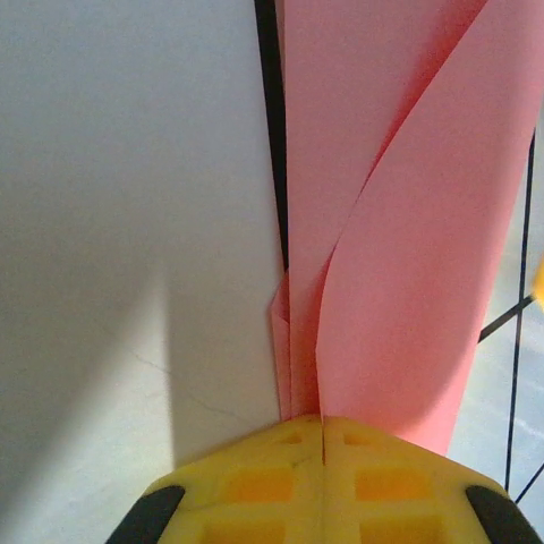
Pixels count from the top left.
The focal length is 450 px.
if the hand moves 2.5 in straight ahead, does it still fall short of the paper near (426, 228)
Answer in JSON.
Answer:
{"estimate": false}
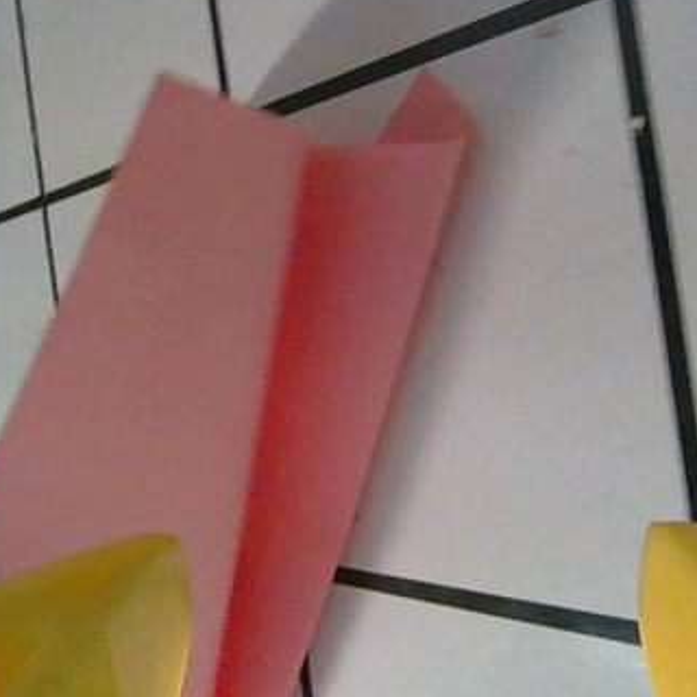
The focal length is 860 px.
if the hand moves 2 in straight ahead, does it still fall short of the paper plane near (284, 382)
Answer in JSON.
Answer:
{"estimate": true}
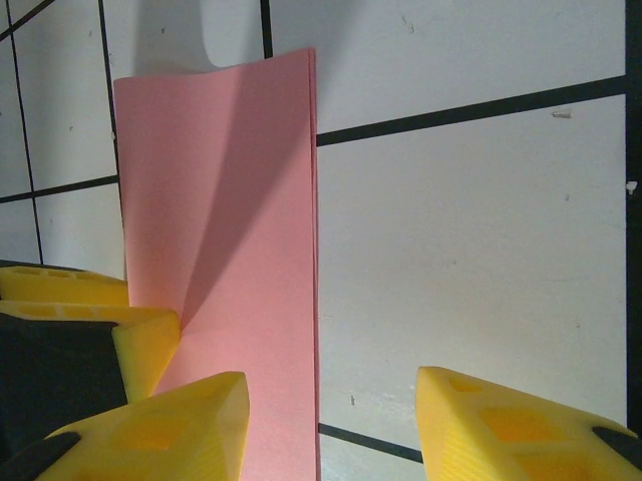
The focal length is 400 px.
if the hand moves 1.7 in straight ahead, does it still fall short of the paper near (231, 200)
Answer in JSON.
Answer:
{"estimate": true}
